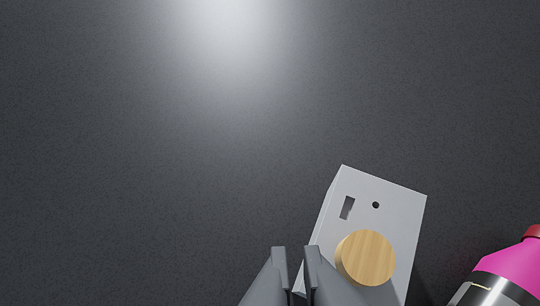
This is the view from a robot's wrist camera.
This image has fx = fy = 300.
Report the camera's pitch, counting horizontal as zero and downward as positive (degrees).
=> 65
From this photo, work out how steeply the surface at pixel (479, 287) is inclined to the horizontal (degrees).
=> 64
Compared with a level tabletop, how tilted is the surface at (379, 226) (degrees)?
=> 0
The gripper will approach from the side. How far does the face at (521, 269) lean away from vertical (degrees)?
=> 57
